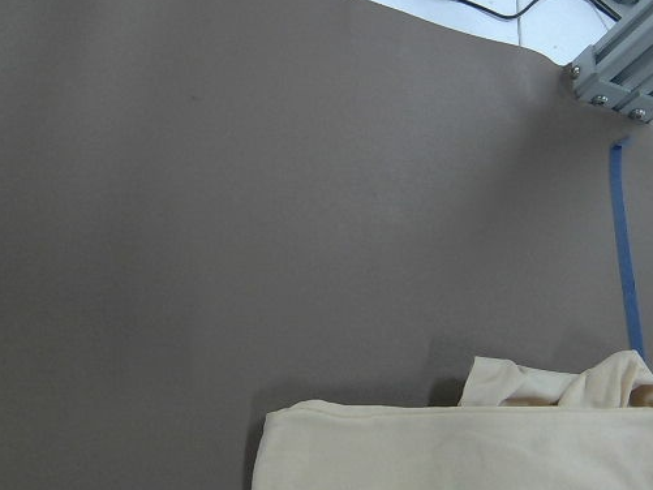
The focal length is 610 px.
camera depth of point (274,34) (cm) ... 36.1
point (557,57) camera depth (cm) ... 60.8
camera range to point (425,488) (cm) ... 28.2
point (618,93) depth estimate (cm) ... 40.8
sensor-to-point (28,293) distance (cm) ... 26.0
